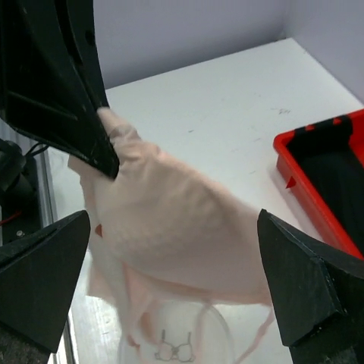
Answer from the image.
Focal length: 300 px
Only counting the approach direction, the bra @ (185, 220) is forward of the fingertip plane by 8 millimeters.
